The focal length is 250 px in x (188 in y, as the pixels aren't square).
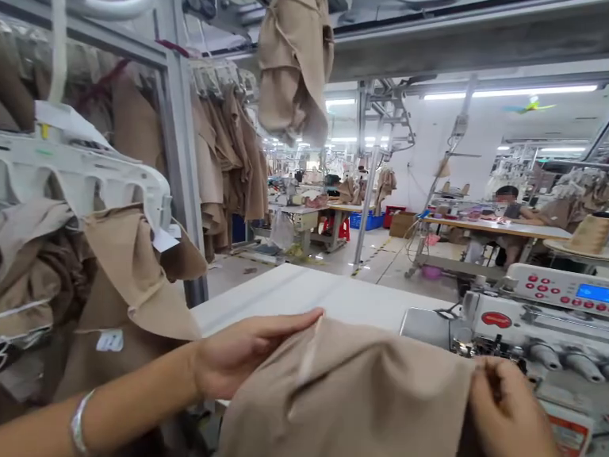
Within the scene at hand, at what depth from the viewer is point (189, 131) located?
2.222 feet

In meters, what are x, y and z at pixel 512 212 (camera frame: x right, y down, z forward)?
(1.945, -0.195, 2.127)

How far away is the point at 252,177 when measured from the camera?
37.98 inches

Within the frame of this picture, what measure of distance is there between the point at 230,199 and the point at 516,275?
0.977 metres

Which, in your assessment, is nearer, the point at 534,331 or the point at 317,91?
the point at 534,331

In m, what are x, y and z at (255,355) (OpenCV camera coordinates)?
(-0.039, 0.137, 0.208)

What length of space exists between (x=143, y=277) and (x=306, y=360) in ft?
0.869

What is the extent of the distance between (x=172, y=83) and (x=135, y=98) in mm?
124

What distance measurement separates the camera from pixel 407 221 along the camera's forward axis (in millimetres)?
3896

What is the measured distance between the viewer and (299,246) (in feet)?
8.751

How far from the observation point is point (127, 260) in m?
0.319

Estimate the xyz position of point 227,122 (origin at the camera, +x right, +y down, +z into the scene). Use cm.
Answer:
(-27.2, -50.7, 92.0)

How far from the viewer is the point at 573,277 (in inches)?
12.44

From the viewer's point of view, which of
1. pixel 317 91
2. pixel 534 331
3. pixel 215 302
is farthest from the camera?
pixel 215 302

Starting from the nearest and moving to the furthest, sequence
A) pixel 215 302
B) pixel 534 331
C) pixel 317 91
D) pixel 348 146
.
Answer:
pixel 534 331, pixel 317 91, pixel 215 302, pixel 348 146

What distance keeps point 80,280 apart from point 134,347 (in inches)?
6.24

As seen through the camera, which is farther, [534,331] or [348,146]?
[348,146]

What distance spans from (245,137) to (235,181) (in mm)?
224

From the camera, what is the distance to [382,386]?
0.583ft

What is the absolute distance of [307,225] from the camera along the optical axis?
92.46 inches

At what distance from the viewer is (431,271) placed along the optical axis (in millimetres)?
2580

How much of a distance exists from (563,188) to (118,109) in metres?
3.050

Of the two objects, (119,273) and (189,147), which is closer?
(119,273)
